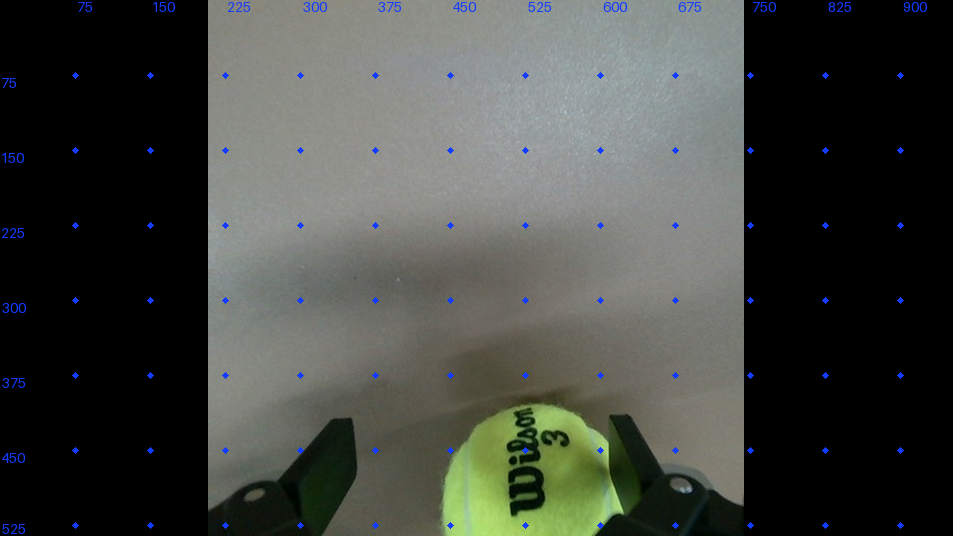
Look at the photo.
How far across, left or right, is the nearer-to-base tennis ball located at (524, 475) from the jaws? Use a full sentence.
I need to move sideways to line up with the nearer-to-base tennis ball located at (524, 475), and the move is 1.5 cm to the right.
